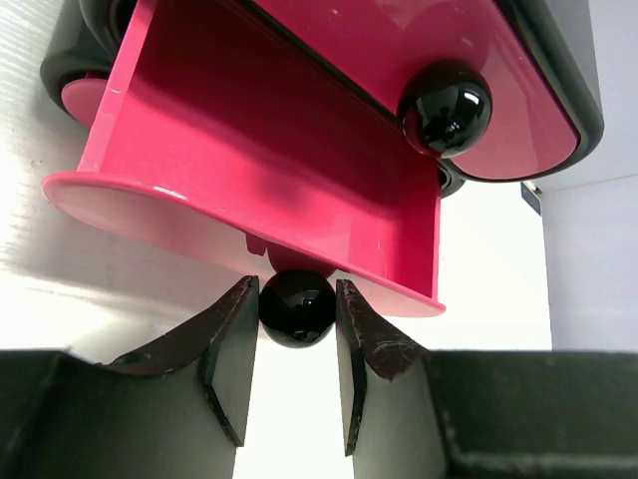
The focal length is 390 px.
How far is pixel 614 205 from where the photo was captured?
2.325 ft

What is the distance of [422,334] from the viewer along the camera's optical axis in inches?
15.17

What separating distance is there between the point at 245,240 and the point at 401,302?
87 mm

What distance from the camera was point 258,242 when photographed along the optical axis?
0.430ft

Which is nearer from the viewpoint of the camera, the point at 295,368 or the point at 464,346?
the point at 295,368

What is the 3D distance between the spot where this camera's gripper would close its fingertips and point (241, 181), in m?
0.06

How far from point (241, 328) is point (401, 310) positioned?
0.11m

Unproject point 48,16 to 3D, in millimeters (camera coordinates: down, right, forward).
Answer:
(-110, -128, 189)

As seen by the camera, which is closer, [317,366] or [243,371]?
[243,371]

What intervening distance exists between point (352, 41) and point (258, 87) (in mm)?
66

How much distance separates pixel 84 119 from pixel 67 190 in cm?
8.9

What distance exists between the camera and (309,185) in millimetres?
194

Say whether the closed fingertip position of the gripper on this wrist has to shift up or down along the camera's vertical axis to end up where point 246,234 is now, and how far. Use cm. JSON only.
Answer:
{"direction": "up", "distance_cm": 2.0}

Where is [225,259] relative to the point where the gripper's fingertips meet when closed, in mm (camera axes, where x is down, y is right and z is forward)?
(-10, -28, 2)

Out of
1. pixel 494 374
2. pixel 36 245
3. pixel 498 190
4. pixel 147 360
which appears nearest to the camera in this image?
pixel 494 374

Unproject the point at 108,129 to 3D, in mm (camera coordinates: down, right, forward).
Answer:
(-32, -57, 108)

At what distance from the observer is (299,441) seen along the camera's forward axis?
0.26 m

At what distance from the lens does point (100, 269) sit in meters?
0.19

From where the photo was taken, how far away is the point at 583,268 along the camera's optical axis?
71.5 cm

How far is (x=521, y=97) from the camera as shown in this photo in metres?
0.14

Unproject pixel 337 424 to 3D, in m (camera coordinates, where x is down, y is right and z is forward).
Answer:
(0.134, 0.019, 0.288)

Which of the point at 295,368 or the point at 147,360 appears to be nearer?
the point at 147,360

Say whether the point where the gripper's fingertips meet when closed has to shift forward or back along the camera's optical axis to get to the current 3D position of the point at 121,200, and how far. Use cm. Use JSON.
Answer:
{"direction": "back", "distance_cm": 4.1}

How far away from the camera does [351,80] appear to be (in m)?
0.14

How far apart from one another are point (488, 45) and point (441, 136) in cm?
2.9

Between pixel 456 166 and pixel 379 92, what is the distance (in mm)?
74

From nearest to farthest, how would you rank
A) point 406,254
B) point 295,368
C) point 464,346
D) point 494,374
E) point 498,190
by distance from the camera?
1. point 494,374
2. point 406,254
3. point 295,368
4. point 464,346
5. point 498,190
